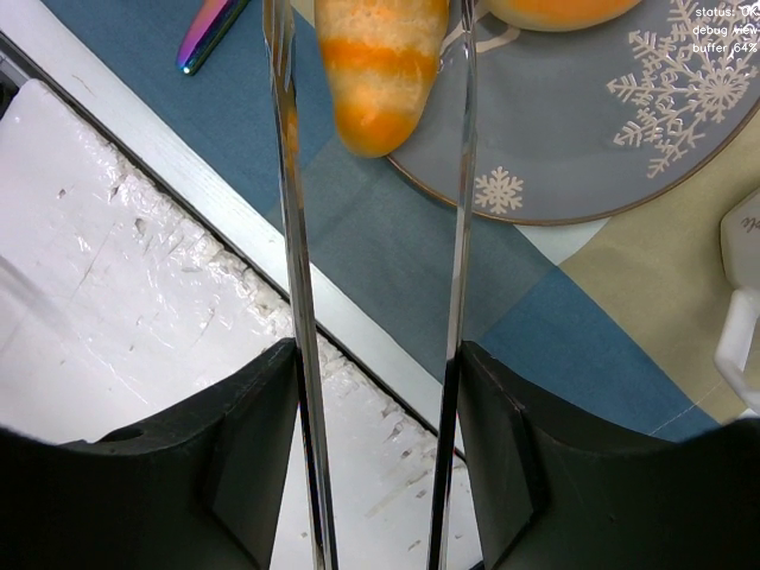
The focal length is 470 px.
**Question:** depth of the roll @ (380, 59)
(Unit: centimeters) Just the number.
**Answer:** 19.5

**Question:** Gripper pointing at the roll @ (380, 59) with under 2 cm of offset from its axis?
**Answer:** no

